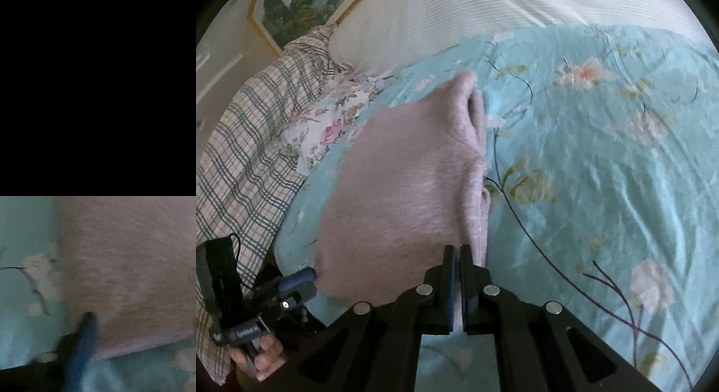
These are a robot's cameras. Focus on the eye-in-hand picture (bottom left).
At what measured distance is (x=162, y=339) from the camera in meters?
0.126

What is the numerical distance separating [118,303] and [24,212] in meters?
0.133

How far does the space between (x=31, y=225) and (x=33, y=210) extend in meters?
0.022

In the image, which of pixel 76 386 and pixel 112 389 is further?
pixel 112 389

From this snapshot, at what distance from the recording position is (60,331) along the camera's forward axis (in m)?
0.137

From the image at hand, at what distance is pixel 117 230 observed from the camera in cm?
14.8

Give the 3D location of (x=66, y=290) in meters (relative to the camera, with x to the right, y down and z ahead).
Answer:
(-0.021, -0.002, 0.141)

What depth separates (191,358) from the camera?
0.142 metres

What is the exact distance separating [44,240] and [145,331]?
11.4cm

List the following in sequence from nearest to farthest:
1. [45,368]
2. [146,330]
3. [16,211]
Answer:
[45,368], [146,330], [16,211]

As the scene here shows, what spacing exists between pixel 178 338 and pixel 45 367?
88mm

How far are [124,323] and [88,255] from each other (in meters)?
0.051

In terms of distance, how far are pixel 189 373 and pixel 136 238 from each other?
0.108m

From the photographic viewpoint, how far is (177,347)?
0.144 m

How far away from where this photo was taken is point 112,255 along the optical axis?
0.463 feet

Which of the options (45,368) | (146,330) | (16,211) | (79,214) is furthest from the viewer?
(16,211)

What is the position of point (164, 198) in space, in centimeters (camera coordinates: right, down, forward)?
(6.0, -8.9, 17.5)

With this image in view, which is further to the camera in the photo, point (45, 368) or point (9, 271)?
point (9, 271)

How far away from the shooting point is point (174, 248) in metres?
0.152

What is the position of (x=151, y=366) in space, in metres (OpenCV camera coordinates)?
(0.034, 0.051, 0.138)

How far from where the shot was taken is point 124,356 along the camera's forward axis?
13.8 centimetres

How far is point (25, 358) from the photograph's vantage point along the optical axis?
0.420 feet

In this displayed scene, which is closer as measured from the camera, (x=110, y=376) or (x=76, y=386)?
(x=76, y=386)
